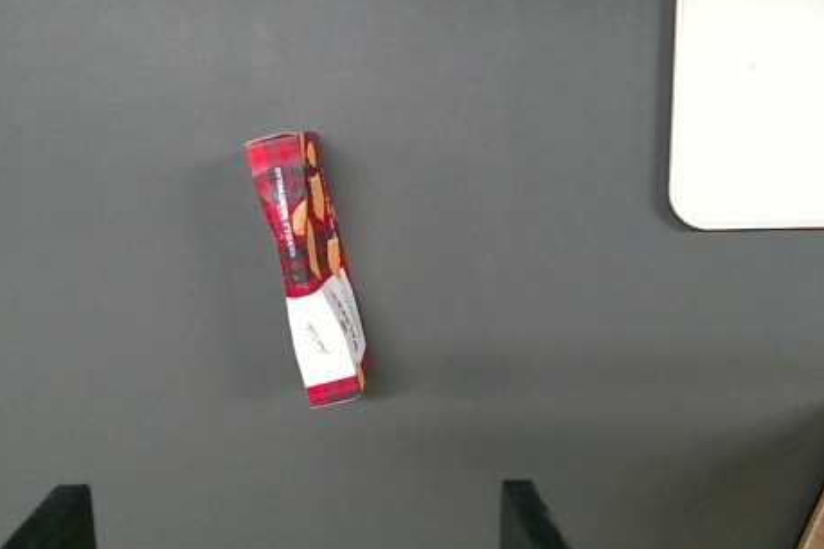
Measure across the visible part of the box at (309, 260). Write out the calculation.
Actual size ≈ 21.4 cm
Edges: (279, 133), (343, 399)
Apparent size = √((343 - 279)² + (399 - 133)²) = 274 px
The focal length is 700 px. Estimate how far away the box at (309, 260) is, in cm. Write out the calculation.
Depth = focal length · actual size / apparent size = 700 · 21.4 / 274 = 54.7 cm
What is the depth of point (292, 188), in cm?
53.9
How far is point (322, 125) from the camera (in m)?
0.610
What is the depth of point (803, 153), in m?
0.591
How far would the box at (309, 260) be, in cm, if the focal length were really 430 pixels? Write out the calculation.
Depth = focal length · actual size / apparent size = 430 · 21.4 / 274 = 33.6 cm
